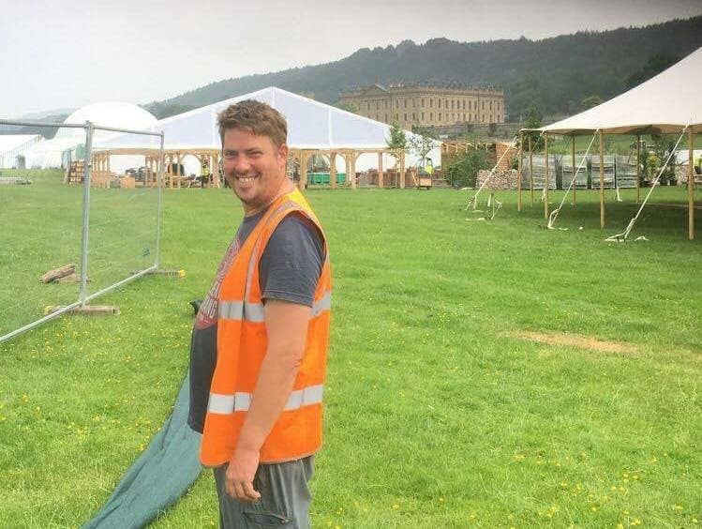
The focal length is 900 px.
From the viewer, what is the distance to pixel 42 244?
1097 centimetres

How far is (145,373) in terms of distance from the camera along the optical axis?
7.34 metres

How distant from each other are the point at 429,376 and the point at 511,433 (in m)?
1.52

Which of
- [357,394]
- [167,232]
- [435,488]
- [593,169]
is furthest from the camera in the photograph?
[593,169]

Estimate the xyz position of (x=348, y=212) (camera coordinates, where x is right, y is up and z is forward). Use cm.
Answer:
(-8, 144, 2489)

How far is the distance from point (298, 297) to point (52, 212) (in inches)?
327

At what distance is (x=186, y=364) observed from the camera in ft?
24.9

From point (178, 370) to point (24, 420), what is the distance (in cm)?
154

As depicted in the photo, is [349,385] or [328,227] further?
[328,227]

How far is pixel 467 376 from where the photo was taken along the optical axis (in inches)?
290

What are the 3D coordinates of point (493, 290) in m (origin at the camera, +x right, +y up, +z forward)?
(1.84, -0.33, 11.63)

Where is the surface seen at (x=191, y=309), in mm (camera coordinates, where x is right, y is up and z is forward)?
(-1794, -501, 10148)

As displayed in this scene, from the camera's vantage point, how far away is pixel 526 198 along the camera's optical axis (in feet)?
103

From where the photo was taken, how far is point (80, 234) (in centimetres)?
1101

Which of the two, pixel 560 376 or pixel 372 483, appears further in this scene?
pixel 560 376

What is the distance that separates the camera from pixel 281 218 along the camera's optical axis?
247cm

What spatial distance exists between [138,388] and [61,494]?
6.89 feet

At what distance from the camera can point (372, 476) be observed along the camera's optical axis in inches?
203

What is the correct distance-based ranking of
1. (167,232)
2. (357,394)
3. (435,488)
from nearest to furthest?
(435,488)
(357,394)
(167,232)

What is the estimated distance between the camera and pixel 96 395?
6.73 metres

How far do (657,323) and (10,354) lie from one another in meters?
6.50

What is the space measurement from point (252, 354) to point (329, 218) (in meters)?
20.4

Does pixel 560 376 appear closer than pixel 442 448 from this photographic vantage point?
No
